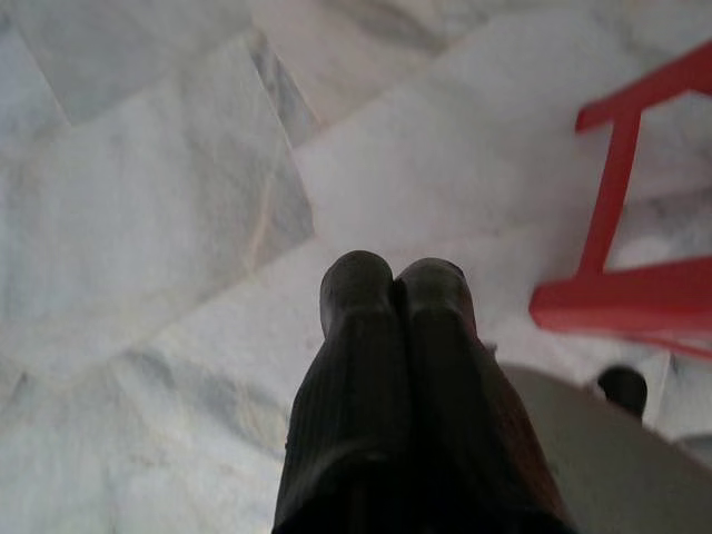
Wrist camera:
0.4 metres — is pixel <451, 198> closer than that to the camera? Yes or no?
no
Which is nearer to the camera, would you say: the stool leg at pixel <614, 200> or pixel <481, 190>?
the stool leg at pixel <614, 200>
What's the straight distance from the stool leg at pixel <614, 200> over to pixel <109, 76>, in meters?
about 0.726 metres
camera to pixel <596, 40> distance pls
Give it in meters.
about 0.666 metres
